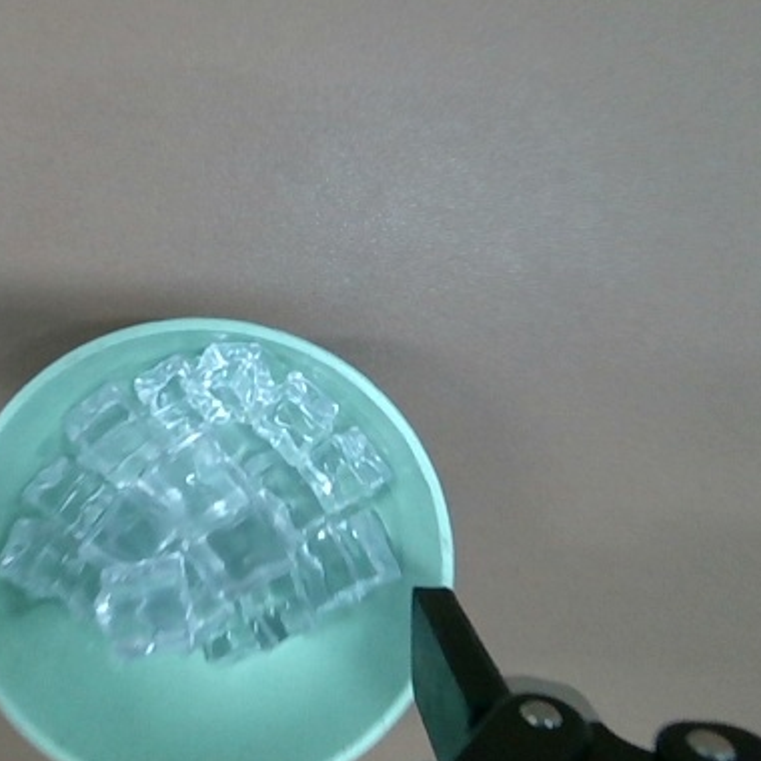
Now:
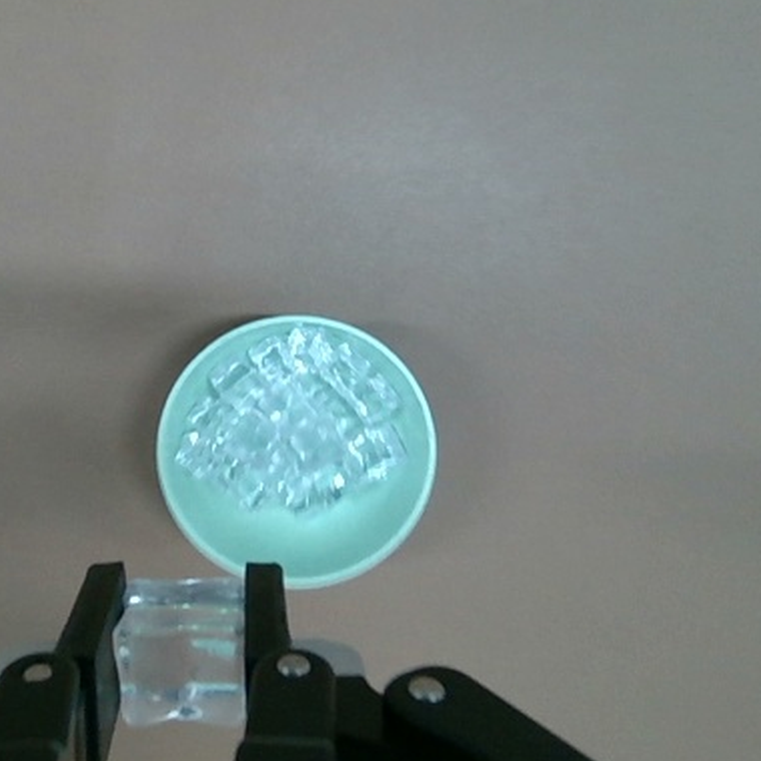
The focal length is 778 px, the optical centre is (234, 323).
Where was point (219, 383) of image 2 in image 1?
[81, 433]
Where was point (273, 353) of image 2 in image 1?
[173, 386]
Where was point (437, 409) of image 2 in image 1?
[451, 483]
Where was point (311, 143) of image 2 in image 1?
[250, 41]
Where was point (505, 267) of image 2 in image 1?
[563, 254]
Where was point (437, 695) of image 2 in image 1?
on the gripper
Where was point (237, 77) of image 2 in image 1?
out of view
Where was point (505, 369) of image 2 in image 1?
[559, 421]
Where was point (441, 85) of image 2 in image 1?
out of view
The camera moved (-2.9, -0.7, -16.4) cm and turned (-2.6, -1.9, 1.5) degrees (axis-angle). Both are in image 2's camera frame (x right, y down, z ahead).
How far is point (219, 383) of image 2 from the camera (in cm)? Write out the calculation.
Match in image 1: (81, 433)
Lens distortion: small
With the camera's turn undone = (81, 433) rotated by (2.6, 1.9, -1.5) degrees = (111, 400)
Parallax in x = 111 − 219 = -108 px
Pixels from centre = 111 − 234 = -123 px
Depth = (focal length × move right − pixels from centre × move ahead) ÷ parallax = (778 × (-2.9) − (-123) × (-16.4)) ÷ (-108) = (-2256.2 − 2017.2) ÷ (-108) = -4273.4 ÷ (-108) = 39.6 cm
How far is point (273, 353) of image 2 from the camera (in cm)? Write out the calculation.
Match in image 1: (173, 386)
Lens distortion: small
With the camera's turn undone = (173, 386) rotated by (2.6, 1.9, -1.5) degrees = (200, 352)
Parallax in x = 200 − 273 = -73 px
Pixels from centre = 200 − 234 = -34 px
Depth = (focal length × move right − pixels from centre × move ahead) ÷ parallax = (778 × (-2.9) − (-34) × (-16.4)) ÷ (-73) = (-2256.2 − 557.6) ÷ (-73) = -2813.8 ÷ (-73) = 38.5 cm
